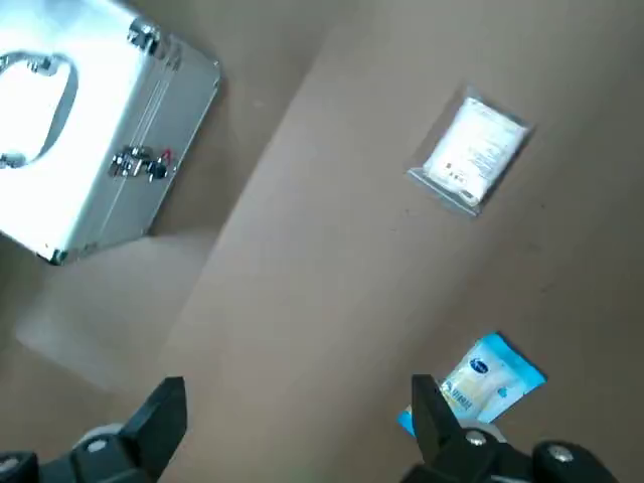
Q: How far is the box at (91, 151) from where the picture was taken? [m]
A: It's 0.350 meters away.
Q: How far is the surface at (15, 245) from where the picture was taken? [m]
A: It's 0.563 meters away.
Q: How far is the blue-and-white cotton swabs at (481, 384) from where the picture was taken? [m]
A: It's 0.495 meters away.
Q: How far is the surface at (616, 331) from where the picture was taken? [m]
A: It's 0.465 meters away.
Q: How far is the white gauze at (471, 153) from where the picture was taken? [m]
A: It's 0.429 meters away.
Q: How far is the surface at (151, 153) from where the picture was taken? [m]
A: It's 0.413 meters away.
